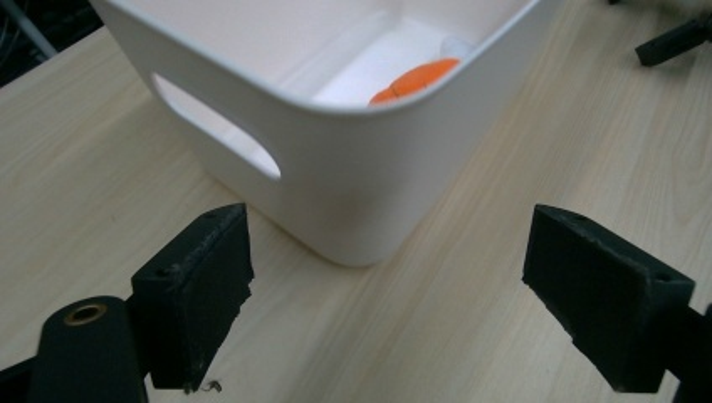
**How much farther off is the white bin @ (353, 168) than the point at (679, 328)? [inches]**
2.6 in

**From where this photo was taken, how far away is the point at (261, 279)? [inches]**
9.2 in

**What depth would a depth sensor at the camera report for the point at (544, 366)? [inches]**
8.0 in

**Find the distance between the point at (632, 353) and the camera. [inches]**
2.7 in

